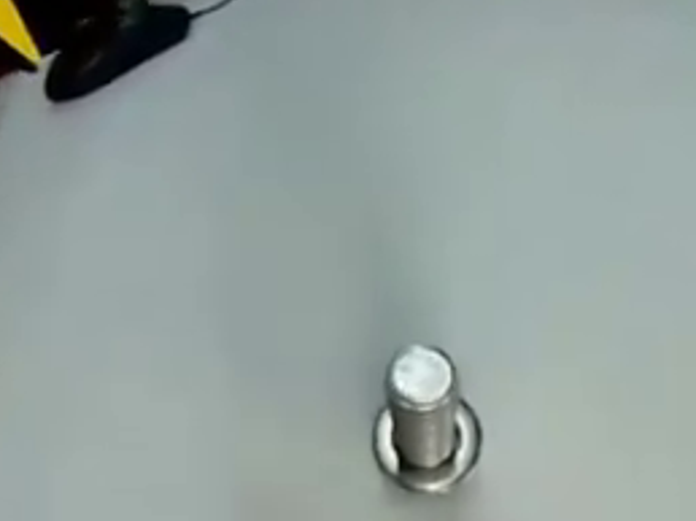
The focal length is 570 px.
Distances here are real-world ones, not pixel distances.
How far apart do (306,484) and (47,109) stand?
0.335 meters

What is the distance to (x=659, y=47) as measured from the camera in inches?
13.11

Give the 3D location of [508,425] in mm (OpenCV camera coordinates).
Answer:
(58, 59, 195)

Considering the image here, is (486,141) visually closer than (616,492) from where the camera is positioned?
No

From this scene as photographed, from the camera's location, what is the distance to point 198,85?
0.344 metres

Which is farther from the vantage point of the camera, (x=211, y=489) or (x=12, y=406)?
(x=12, y=406)

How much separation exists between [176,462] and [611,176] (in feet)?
0.773

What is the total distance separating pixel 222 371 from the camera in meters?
0.225

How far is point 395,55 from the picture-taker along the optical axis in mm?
336

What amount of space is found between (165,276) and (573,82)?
24.3cm

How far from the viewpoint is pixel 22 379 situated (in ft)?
0.788

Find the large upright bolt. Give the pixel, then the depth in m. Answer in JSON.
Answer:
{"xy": [427, 414], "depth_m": 0.139}

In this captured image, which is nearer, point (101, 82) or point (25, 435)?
point (25, 435)

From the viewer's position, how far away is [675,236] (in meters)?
0.238

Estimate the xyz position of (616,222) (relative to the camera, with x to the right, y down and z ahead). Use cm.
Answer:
(12.1, -2.2, 24.5)

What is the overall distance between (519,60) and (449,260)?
159mm

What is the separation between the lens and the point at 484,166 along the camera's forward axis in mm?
272

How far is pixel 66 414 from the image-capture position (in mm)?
225
